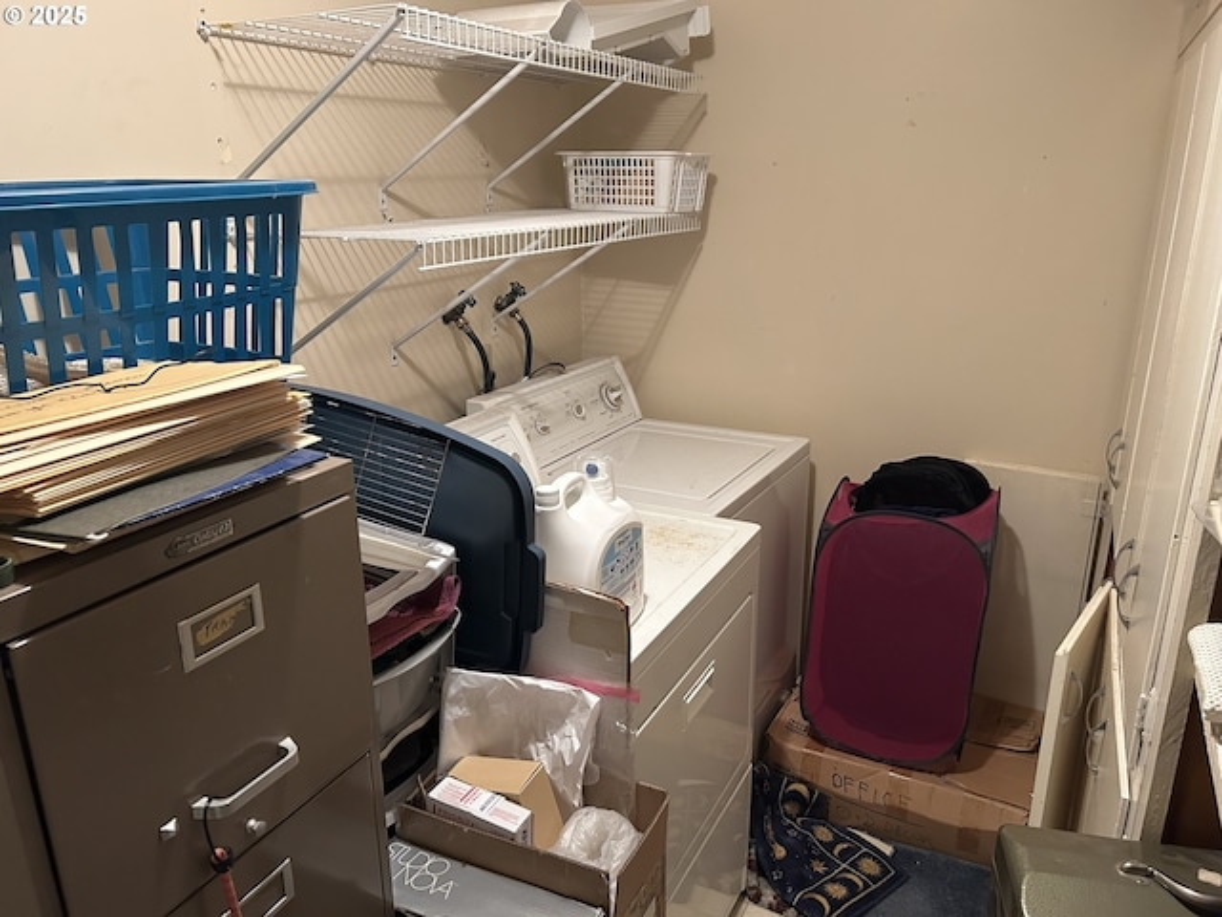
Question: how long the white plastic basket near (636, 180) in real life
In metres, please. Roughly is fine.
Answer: 0.3 m

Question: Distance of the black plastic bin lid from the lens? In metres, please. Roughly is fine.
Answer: 2.0 m

